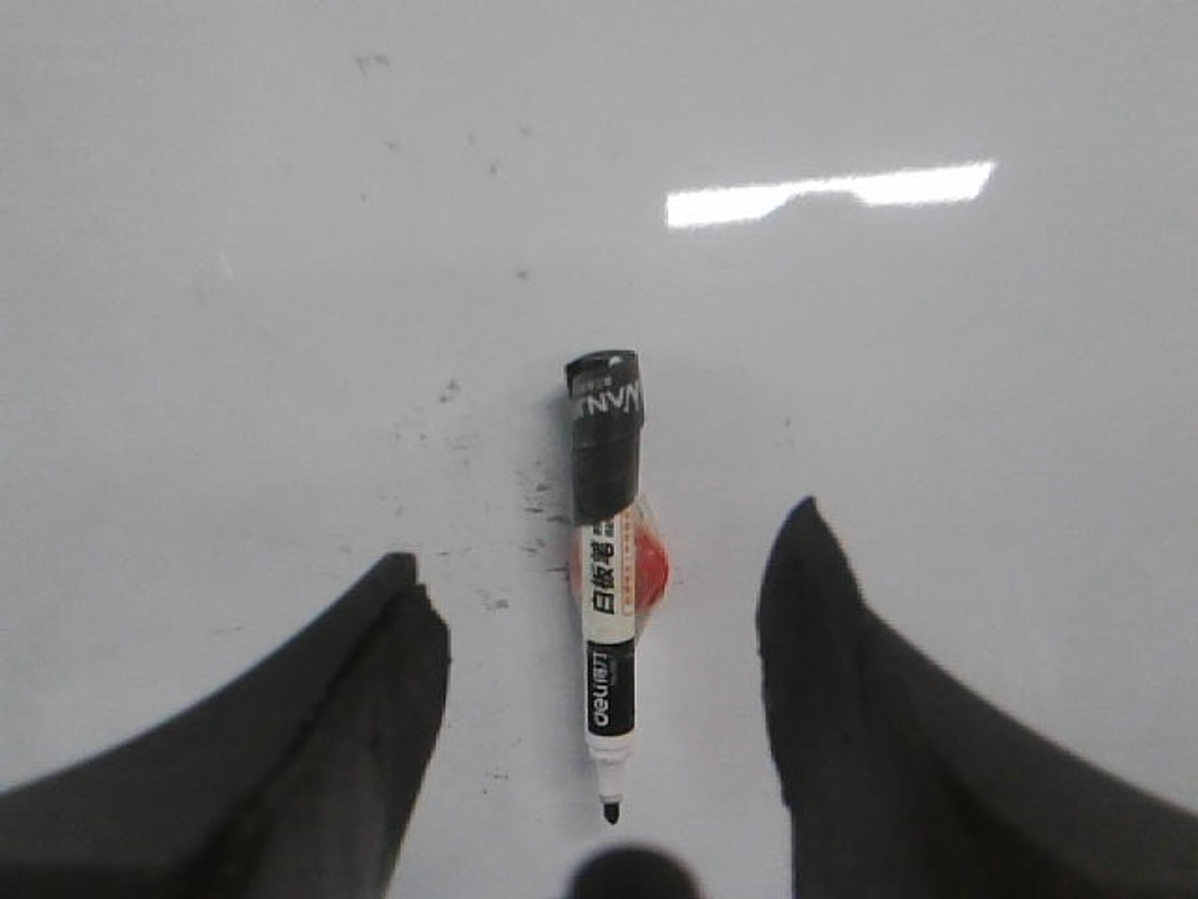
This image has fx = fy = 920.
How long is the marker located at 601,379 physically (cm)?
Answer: I'd put the marker located at 601,379 at 14.9 cm.
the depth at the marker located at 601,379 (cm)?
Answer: Roughly 26.7 cm from the viewpoint.
